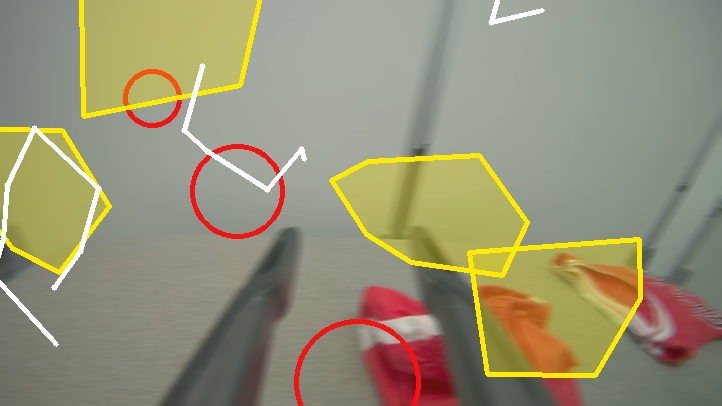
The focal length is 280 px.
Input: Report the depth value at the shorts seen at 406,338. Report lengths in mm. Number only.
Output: 212
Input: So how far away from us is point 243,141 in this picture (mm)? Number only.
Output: 640
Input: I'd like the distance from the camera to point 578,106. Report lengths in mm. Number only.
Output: 750
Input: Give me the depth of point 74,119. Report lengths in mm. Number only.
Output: 553
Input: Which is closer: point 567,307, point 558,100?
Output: point 567,307
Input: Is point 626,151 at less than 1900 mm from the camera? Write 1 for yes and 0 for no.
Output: 1
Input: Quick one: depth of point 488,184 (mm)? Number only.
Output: 816
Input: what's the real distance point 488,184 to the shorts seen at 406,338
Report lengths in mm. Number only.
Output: 719
